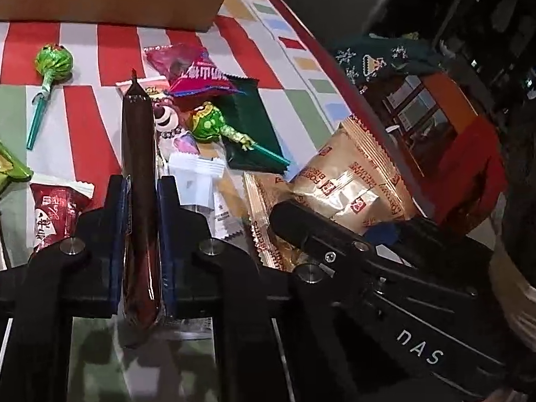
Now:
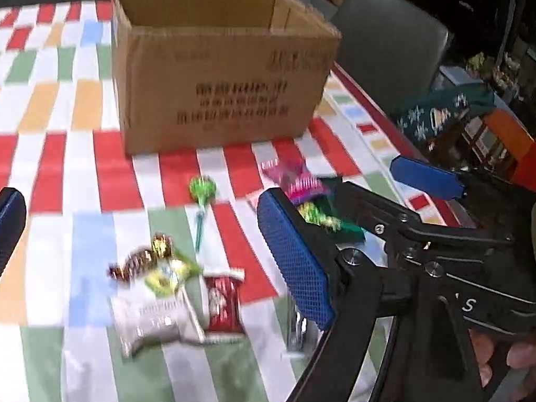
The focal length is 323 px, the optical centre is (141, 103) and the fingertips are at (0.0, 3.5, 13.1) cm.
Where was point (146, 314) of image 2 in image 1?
out of view
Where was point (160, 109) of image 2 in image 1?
out of view
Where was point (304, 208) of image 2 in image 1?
[202, 109]
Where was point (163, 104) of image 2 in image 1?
out of view
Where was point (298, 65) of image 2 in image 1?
out of view
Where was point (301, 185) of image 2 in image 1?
[196, 73]
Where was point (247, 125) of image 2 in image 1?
out of view
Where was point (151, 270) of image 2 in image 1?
out of view
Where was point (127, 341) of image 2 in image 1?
out of view
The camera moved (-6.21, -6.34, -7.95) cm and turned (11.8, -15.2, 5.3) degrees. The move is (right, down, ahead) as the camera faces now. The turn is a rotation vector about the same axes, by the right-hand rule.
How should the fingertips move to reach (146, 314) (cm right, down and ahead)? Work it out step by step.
Same point in image 1: out of view, so can't triangulate
Estimated depth ≈ 18.9 cm
Right of the camera ≈ 0.4 cm
Down from the camera ≈ 14.6 cm
Offset = (right, down, depth) - fingertips = (0.4, 14.6, 18.9) - (0.0, 3.5, 13.1) = (0.4, 11.1, 5.8) cm
Would closing now pinch that exact spot? no
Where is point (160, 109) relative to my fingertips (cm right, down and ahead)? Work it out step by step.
Same point in image 1: out of view, so can't triangulate
Estimated depth ≈ 31.1 cm
Right of the camera = (x - centre x) × depth / focal length = (160 - 141) × 31.1 / 323 = 1.8 cm
Down from the camera = (y - centre y) × depth / focal length = (109 - 103) × 31.1 / 323 = 0.6 cm
Offset = (right, down, depth) - fingertips = (1.8, 0.6, 31.1) - (0.0, 3.5, 13.1) = (1.8, -2.9, 18.0) cm
Would closing now pinch that exact spot? no
